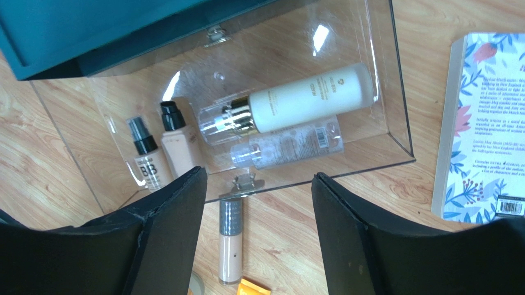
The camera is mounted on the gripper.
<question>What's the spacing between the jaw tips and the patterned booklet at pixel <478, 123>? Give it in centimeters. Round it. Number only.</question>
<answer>26</answer>
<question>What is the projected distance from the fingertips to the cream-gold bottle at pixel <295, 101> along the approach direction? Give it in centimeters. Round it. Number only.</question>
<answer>11</answer>
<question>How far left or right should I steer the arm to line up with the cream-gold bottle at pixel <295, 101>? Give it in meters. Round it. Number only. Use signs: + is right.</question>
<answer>+0.03</answer>
